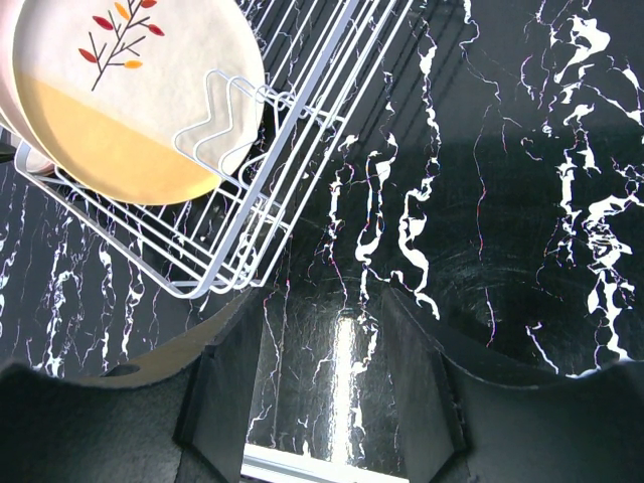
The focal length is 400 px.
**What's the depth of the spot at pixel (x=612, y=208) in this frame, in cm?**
27.8 centimeters

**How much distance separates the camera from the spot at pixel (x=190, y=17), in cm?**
33.6 centimeters

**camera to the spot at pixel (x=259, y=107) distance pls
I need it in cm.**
40.4 centimeters

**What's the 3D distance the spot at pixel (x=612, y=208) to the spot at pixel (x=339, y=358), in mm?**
238 millimeters

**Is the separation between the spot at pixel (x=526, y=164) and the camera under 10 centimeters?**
Nope

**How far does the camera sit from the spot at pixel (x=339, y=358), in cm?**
34.1 centimeters

